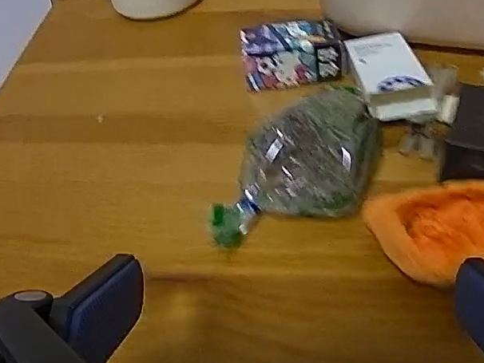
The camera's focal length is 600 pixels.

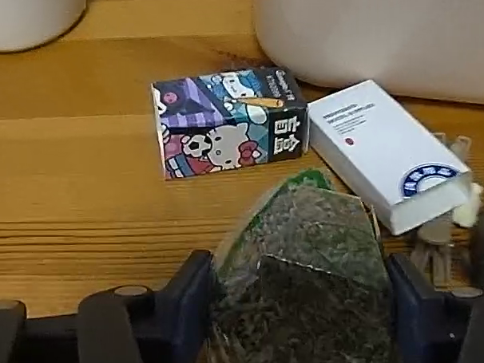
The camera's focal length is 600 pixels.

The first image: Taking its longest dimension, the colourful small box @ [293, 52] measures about 50 mm.
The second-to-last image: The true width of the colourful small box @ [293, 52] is 34 mm.
